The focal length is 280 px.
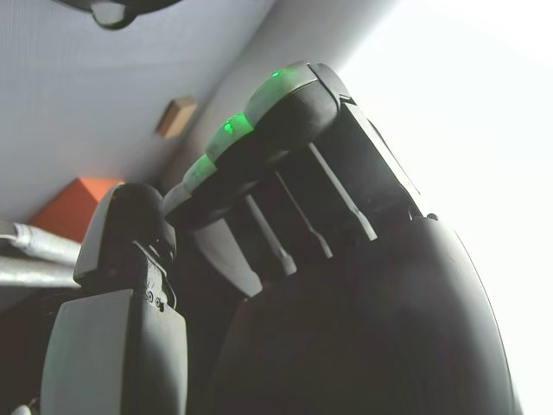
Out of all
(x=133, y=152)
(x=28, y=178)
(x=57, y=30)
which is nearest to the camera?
(x=57, y=30)

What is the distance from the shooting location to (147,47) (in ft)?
0.78

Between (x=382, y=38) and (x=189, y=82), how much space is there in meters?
0.22

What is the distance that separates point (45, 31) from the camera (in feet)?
0.56

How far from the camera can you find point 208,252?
21.54 inches

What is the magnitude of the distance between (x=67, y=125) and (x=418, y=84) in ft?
1.16

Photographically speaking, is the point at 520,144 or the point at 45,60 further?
the point at 520,144

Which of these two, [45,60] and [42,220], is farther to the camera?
[42,220]

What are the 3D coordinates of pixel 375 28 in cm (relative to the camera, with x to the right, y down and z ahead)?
(8.4, -20.3, 29.8)

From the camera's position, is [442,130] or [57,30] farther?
[442,130]

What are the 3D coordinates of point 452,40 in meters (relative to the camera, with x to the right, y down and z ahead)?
(0.158, -0.183, 0.284)

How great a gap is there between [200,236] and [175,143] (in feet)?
0.57

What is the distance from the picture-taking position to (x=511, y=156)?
12.71 inches

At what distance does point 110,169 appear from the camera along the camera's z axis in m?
0.38

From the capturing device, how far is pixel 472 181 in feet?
1.15

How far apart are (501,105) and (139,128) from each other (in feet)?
1.34

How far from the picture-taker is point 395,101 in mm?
331

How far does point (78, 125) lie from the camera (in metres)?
0.27

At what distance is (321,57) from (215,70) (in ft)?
0.41

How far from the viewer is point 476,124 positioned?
0.32m

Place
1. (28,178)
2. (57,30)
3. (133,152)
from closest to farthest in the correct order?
(57,30) < (28,178) < (133,152)

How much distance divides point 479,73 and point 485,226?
19.0cm

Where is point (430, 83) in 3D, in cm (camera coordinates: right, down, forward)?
(14.8, -15.1, 31.1)
